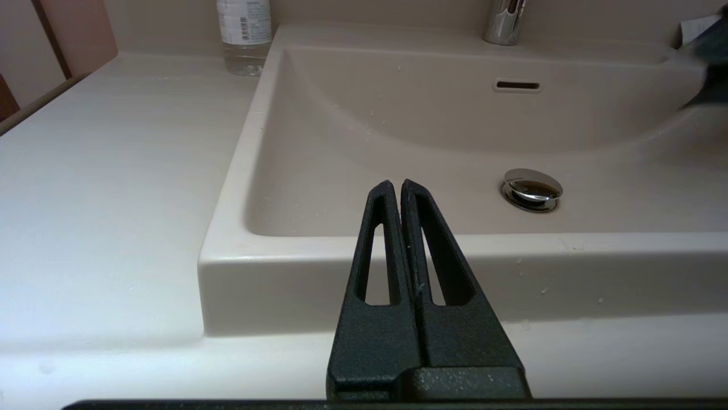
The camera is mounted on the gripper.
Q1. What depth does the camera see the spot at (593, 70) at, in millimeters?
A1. Approx. 487mm

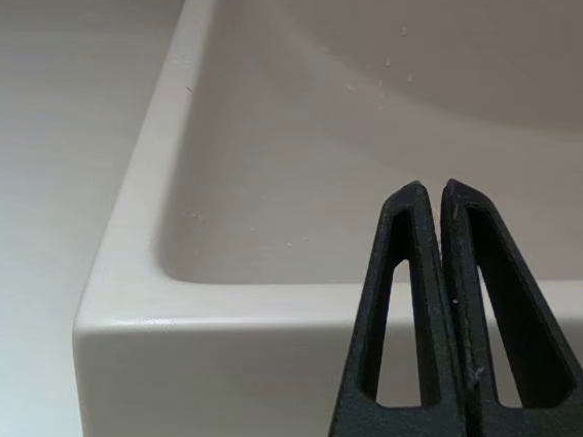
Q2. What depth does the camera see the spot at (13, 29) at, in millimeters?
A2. Approx. 459mm

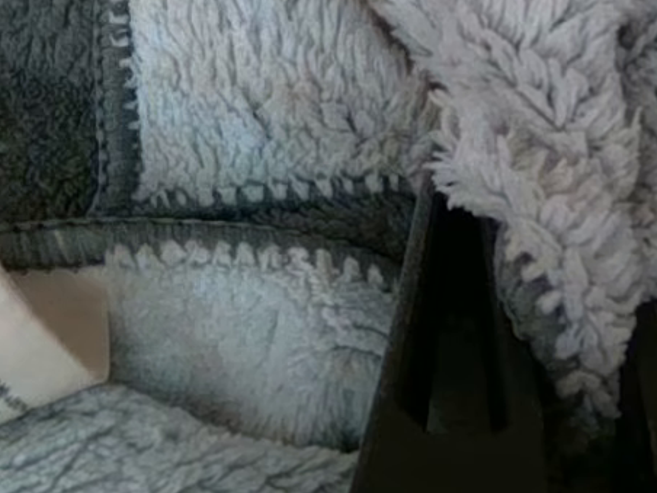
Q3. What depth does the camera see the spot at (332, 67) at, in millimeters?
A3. Approx. 112mm

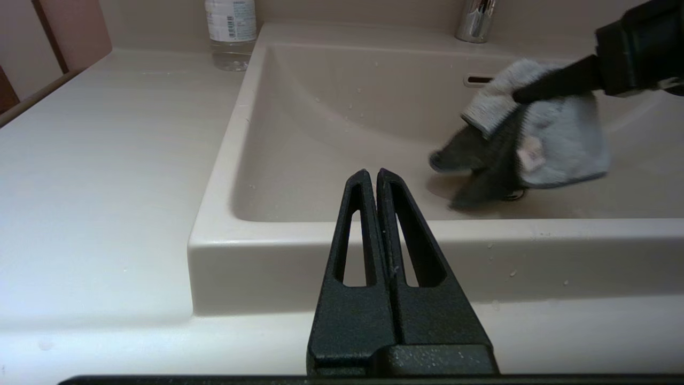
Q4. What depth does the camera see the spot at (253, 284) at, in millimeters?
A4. Approx. 188mm

